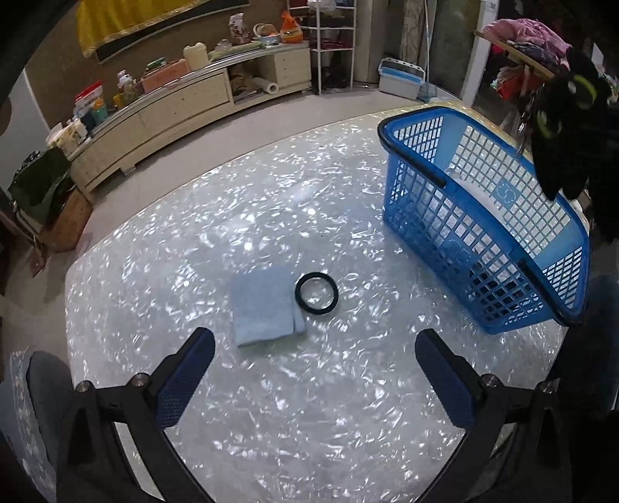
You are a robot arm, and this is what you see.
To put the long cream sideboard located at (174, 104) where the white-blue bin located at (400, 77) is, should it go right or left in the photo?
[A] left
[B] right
[B] right
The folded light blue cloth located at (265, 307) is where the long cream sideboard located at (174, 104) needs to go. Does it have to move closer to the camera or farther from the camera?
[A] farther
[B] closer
[B] closer
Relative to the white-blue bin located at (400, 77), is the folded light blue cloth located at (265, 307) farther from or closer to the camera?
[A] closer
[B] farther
[A] closer
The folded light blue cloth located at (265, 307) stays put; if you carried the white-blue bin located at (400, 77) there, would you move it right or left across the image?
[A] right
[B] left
[B] left
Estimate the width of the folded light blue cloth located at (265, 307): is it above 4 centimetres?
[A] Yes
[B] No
[A] Yes
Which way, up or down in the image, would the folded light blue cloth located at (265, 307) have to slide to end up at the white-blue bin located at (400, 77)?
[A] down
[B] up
[B] up
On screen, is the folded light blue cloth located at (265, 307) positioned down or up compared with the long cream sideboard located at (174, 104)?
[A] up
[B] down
[B] down
